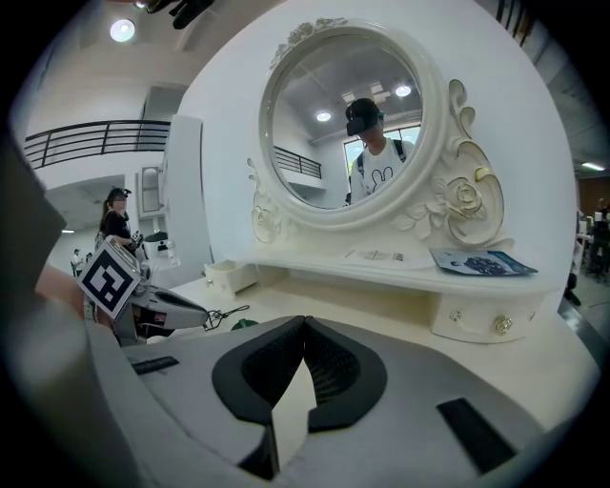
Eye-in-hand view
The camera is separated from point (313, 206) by 35.9 centimeters.
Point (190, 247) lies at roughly 86.7 centimeters from the camera.
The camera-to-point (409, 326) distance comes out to 17.2 centimeters.
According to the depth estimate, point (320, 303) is 28.0 centimeters from the camera.
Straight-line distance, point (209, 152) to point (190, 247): 67.0 centimeters.
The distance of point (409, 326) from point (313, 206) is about 32.0 centimeters.
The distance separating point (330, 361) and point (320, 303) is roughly 21.5 centimeters.
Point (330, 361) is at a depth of 7.2 centimeters.
